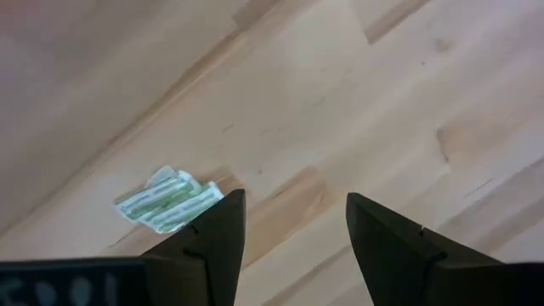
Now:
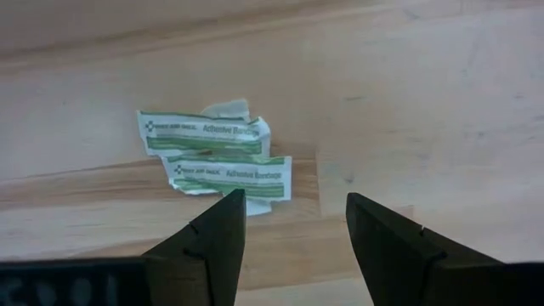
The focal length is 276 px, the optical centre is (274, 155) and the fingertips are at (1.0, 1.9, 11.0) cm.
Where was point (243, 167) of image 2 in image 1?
[190, 201]
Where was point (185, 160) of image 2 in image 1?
[156, 215]
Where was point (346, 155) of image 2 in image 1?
[246, 160]
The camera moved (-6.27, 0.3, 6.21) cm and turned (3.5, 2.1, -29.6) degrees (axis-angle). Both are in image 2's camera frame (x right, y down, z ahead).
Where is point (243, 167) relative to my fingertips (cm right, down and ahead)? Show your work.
Match in image 1: (190, 201)
Lens distortion: small
Without the rotation = (190, 201) rotated by (-3.5, -2.1, 29.6) degrees = (162, 167)
Shift in x = 162 - 243 = -81 px
Pixels from centre = 162 - 274 = -112 px
Depth = (focal length · move right - pixels from centre · move ahead) / shift = (276 · (-6.27) - (-112) · 6.21) / (-81) = (-1730.52 - (-695.52)) / (-81) = -1035 / (-81) = 12.8 cm
Right of the camera = (x - centre x) · depth / focal length = (243 - 274) · 12.8 / 276 = -1.4 cm
Down from the camera = (y - centre y) · depth / focal length = (167 - 155) · 12.8 / 276 = 0.6 cm
Offset = (right, down, depth) - fingertips = (-1.4, 0.6, 12.8) - (1.0, 1.9, 11.0) = (-2.4, -1.3, 1.8) cm
Would the fingertips close on that exact spot? no
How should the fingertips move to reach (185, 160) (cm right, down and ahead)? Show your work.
Match in image 1: (156, 215)
Lens distortion: small
Without the rotation = (156, 215) rotated by (-3.5, -2.1, 29.6) degrees = (124, 162)
Shift in x = 124 - 185 = -61 px
Pixels from centre = 124 - 274 = -150 px
Depth = (focal length · move right - pixels from centre · move ahead) / shift = (276 · (-6.27) - (-150) · 6.21) / (-61) = (-1730.52 - (-931.5)) / (-61) = -799.02 / (-61) = 13.1 cm
Right of the camera = (x - centre x) · depth / focal length = (185 - 274) · 13.1 / 276 = -4.2 cm
Down from the camera = (y - centre y) · depth / focal length = (160 - 155) · 13.1 / 276 = 0.2 cm
Offset = (right, down, depth) - fingertips = (-4.2, 0.2, 13.1) - (1.0, 1.9, 11.0) = (-5.2, -1.7, 2.1) cm
Would the fingertips close on that exact spot? no
